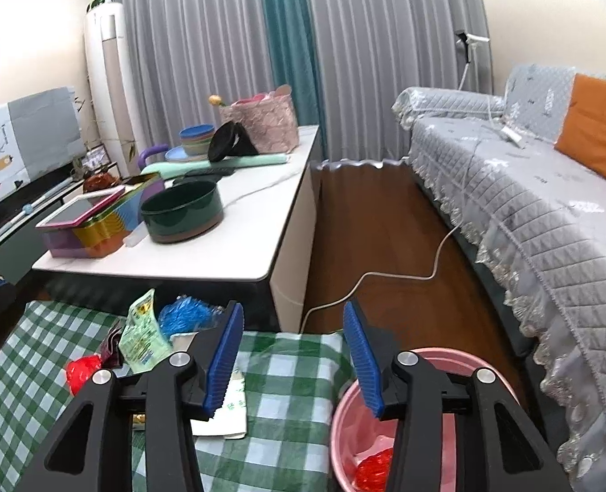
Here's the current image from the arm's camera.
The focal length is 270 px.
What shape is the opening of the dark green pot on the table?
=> The opening of the dark green pot is round.
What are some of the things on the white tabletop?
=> A dark green pot, a pink woven basket, a blue bowl and a colourful box.
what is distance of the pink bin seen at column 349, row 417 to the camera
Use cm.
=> Roughly 30.5 cm.
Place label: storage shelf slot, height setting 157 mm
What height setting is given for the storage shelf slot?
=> The height setting for the storage shelf slot is 157 mm.
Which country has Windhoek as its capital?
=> Namibia
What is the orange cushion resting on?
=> The orange cushion is resting on the sofa with the grey quilted cover.
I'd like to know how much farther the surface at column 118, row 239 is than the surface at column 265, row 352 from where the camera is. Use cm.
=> Roughly 7.6 cm.
